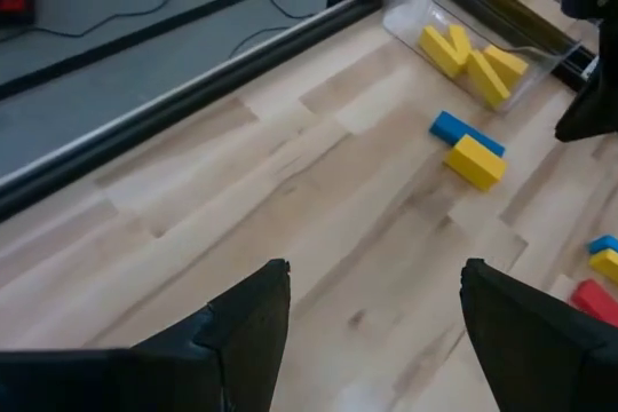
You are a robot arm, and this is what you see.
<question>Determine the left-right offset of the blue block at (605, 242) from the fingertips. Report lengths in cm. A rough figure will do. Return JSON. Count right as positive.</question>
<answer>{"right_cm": 28}</answer>
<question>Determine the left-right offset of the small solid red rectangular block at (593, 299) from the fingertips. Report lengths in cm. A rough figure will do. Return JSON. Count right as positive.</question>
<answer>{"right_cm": 25}</answer>
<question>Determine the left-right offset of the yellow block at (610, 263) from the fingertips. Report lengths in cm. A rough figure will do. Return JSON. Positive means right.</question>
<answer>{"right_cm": 28}</answer>
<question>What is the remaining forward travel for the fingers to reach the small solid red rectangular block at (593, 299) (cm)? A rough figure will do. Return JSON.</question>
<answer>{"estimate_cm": 23}</answer>
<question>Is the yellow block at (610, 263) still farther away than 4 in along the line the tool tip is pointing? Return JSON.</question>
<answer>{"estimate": true}</answer>
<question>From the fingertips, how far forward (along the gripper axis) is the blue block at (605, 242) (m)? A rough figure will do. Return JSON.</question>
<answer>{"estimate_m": 0.27}</answer>
